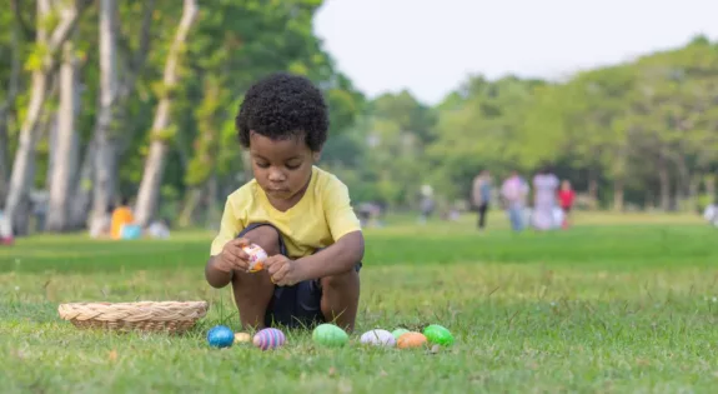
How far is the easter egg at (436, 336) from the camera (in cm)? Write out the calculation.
Edges: (422, 332), (454, 337)
True span ≈ 15.3 cm
Apparent span = √((454 - 422)² + (337 - 332)²) = 32 px
Focal length ≈ 1070 px
Depth = focal length · true span / apparent span = 1070 · 15.3 / 32 = 511.6 cm
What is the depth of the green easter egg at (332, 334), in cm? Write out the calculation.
Edges: (312, 333), (348, 338)
True span ≈ 16.9 cm
Apparent span = √((348 - 312)² + (338 - 333)²) = 36 px
Depth = focal length · true span / apparent span = 1070 · 16.9 / 36 = 502.3 cm
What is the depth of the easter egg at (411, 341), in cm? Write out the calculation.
Edges: (396, 343), (427, 339)
True span ≈ 14.6 cm
Apparent span = √((427 - 396)² + (343 - 339)²) = 31 px
Depth = focal length · true span / apparent span = 1070 · 14.6 / 31 = 503.9 cm
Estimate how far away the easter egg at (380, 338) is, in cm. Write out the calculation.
Edges: (360, 336), (395, 340)
True span ≈ 16.7 cm
Apparent span = √((395 - 360)² + (340 - 336)²) = 35 px
Depth = focal length · true span / apparent span = 1070 · 16.7 / 35 = 510.5 cm
